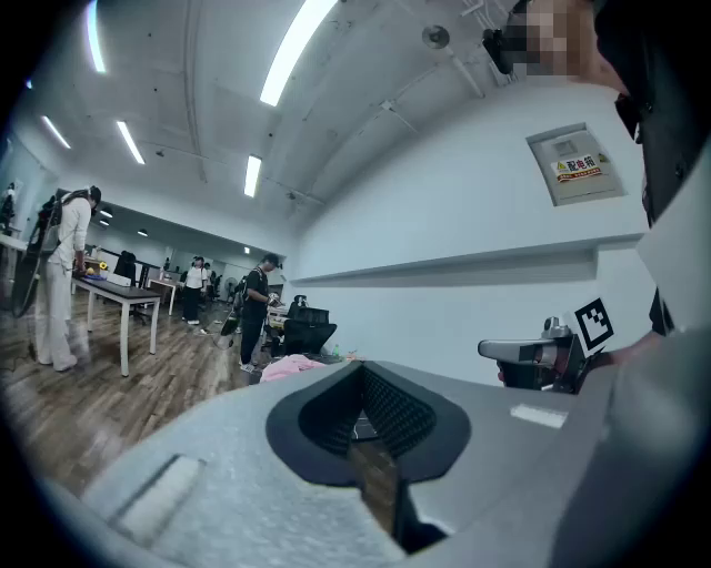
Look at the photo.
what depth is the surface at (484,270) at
About 0.91 m
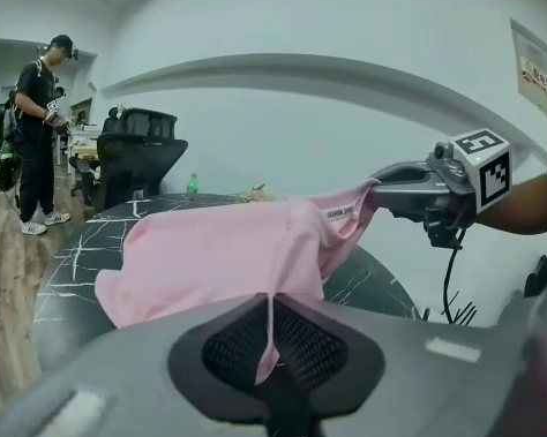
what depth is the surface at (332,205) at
About 0.19 m
